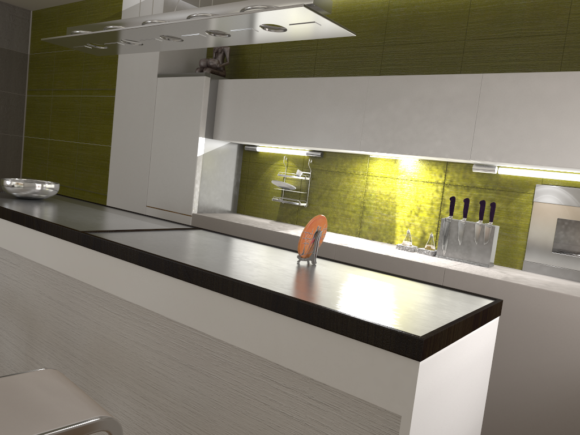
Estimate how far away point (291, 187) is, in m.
3.523
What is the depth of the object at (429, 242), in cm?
290.5
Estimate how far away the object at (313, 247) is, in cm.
193.8
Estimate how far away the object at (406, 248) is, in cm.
298.4
